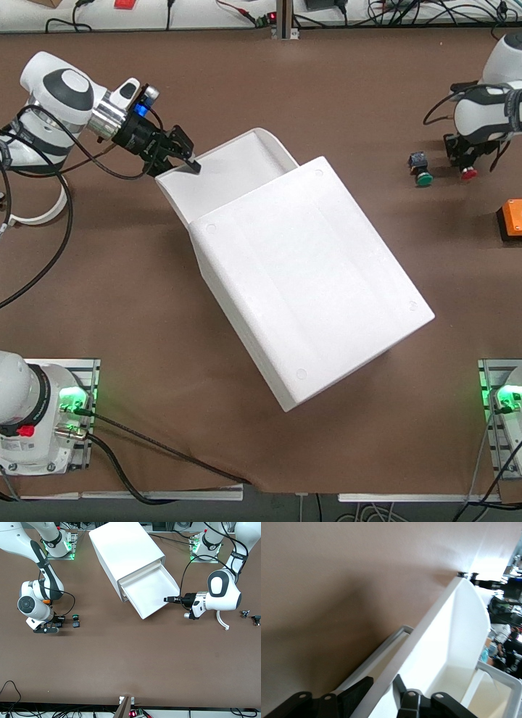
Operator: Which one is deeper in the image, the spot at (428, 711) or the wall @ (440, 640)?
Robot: The wall @ (440, 640) is more distant.
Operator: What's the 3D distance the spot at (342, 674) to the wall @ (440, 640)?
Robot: About 0.222 meters apart.
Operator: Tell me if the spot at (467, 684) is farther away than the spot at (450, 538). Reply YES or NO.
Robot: NO.
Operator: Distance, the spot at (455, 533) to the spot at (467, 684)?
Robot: I get 0.400 meters.
